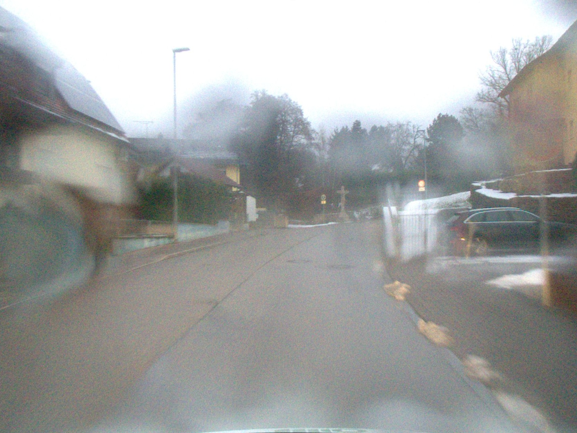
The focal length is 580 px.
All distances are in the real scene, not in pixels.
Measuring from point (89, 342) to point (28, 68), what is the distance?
1466 centimetres

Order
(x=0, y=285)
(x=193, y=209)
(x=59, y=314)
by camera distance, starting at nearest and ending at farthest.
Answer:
(x=59, y=314) → (x=0, y=285) → (x=193, y=209)

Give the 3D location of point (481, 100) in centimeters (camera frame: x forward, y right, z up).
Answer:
(927, 308, 176)

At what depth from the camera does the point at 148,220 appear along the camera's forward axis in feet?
83.2

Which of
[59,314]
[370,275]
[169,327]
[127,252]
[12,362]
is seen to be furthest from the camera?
[127,252]

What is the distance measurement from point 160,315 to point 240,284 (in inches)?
155

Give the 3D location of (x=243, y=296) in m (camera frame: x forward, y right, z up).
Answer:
(10.40, -0.79, -1.37)

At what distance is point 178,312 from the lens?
28.6 ft

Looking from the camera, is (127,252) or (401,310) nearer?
(401,310)

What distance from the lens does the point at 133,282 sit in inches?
495

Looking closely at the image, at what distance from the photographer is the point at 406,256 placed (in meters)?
18.1

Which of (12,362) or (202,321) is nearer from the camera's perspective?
(12,362)

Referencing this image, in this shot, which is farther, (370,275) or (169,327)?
(370,275)

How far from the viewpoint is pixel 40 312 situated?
8849 mm

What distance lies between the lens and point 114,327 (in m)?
7.67

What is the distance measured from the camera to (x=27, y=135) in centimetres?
1600

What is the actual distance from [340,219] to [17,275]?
48810 mm

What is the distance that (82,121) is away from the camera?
21125mm

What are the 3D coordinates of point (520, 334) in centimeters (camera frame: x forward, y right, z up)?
(705, 281, -136)

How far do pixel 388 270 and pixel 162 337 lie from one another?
8766 millimetres

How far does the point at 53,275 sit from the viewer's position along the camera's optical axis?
45.8 feet

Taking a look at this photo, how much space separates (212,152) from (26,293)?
180 ft

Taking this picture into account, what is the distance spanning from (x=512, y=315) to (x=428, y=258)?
8.38 meters
